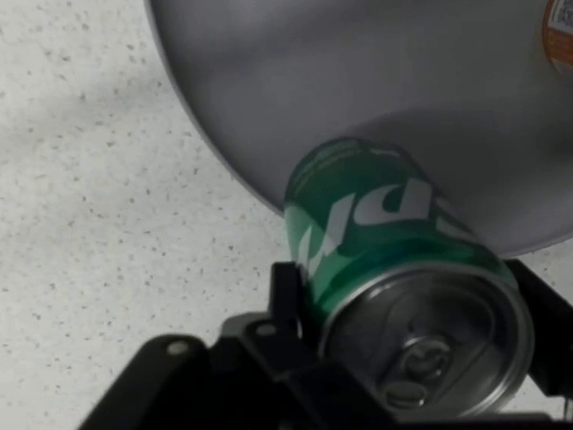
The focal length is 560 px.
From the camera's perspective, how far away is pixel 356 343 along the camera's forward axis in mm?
140

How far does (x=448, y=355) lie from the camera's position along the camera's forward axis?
14.1 cm

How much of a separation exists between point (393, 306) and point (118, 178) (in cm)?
15.7

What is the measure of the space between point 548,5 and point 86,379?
282mm

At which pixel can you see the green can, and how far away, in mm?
(374, 218), 152 mm

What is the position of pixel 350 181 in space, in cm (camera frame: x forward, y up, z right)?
(17.4, 1.0, 2.0)

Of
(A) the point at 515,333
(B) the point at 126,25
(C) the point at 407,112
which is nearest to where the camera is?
(A) the point at 515,333

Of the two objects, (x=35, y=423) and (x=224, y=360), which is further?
(x=35, y=423)

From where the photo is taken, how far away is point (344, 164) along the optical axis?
18.7 centimetres

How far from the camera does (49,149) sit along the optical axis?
0.242m

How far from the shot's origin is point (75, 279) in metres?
0.272

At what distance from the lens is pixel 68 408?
1.012ft

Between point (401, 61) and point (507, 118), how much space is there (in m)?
0.056

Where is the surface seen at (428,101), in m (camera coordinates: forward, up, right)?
(0.242, 0.049, 0.061)

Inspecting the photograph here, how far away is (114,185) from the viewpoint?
9.93 inches

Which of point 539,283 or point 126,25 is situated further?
point 126,25

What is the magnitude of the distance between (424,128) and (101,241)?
157 millimetres

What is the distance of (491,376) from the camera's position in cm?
14.6
